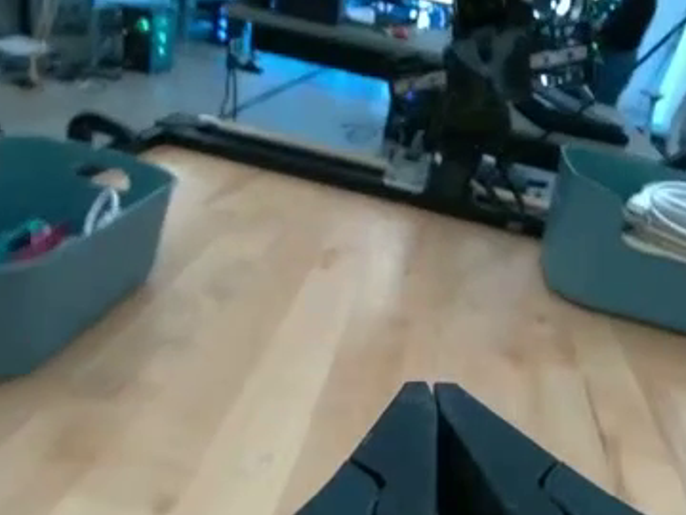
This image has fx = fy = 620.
the surface at <349, 502> observed depth - 6.3 cm.
more remote of the surface at <376, 494> and the surface at <159, 2> - The surface at <159, 2>.
d(the surface at <349, 502>, the surface at <376, 494>) - 0.3 cm.
the surface at <622, 243> depth value - 54.0 cm.
the surface at <77, 357> z distance from camera - 36.9 cm.
sensor-to-surface at <454, 432> distance - 8.3 cm.
the surface at <561, 128> z distance from camera - 103.4 cm.
